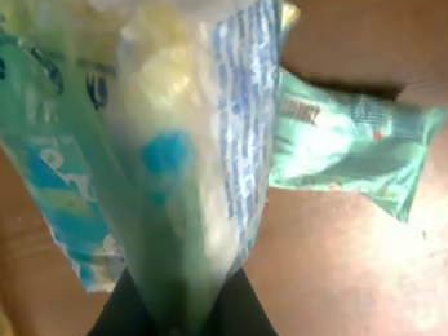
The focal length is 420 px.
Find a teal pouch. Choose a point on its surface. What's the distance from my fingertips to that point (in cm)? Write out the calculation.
Where the fingertips would meet: at (181, 271), depth ≈ 9.5 cm
Teal pouch: at (354, 138), depth ≈ 27.6 cm
Ahead = object depth - fingertip depth = 27.6 - 9.5 = 18.1 cm
Right of the fingertips ≈ 11.4 cm
Down from the fingertips ≈ -2.1 cm
Distance = √(ahead² + right² + down²) = √(18.1² + 11.4² + (-2.1)²) = 21.5 cm
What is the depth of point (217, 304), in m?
0.069
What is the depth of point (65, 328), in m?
0.340
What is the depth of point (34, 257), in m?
0.324
